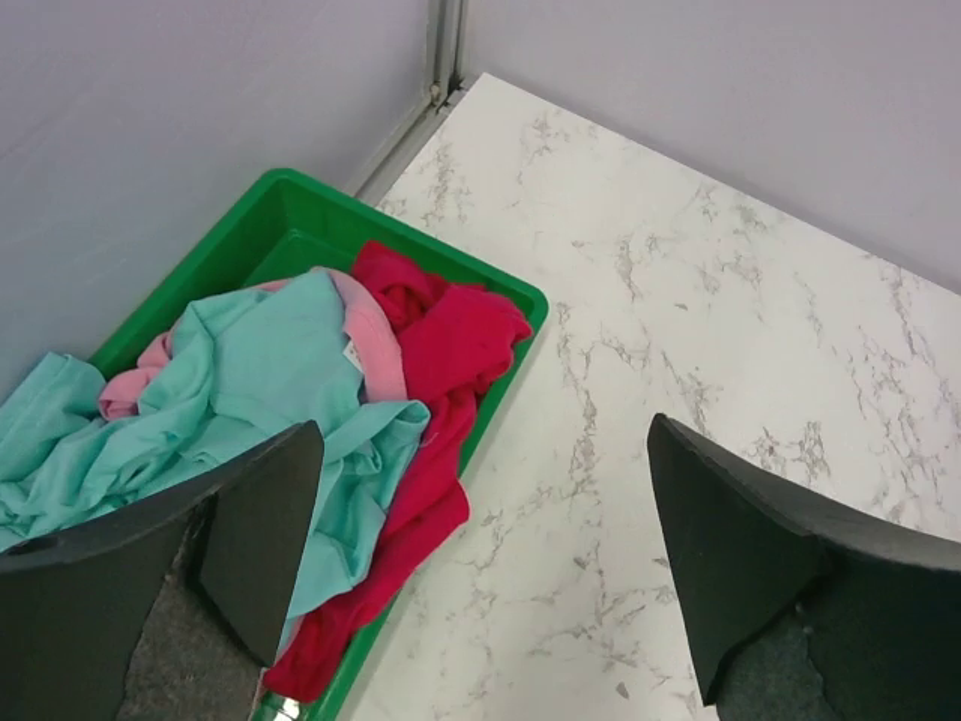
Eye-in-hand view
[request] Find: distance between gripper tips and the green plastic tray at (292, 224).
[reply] The gap is 0.410 metres.
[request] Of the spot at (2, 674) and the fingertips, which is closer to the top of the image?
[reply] The fingertips are nearer the top of the image than the spot at (2, 674).
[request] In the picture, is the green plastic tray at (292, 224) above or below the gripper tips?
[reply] The green plastic tray at (292, 224) appears above the gripper tips in the picture.
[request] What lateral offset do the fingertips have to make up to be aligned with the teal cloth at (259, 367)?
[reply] Roughly 0.149 metres left for the teal cloth.
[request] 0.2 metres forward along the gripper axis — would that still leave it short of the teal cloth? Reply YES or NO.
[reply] NO
